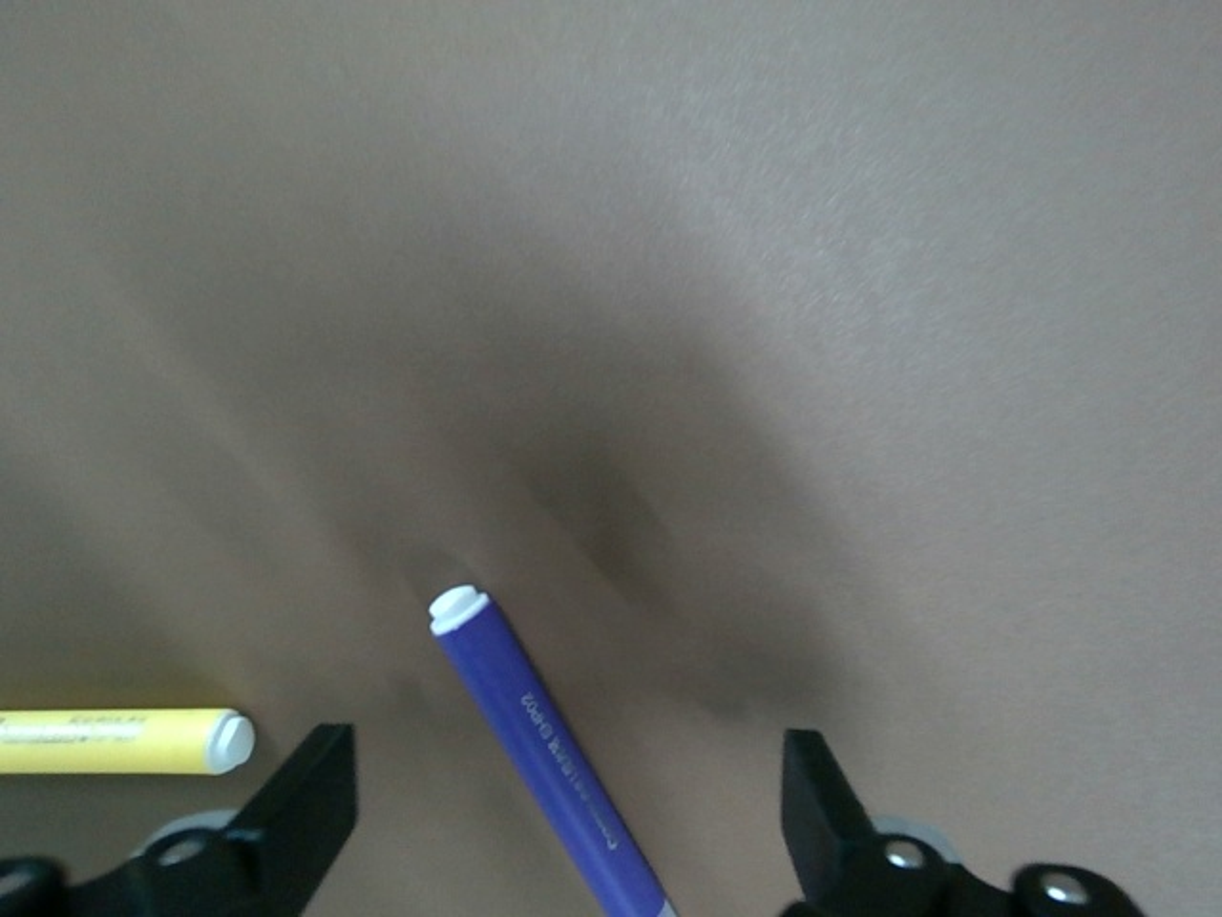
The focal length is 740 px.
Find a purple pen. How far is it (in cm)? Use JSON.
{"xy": [472, 631], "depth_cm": 17.1}
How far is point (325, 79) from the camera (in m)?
0.153
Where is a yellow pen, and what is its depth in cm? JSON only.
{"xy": [210, 740], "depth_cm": 18.2}
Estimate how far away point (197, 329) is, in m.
0.168
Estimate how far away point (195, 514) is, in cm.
17.9
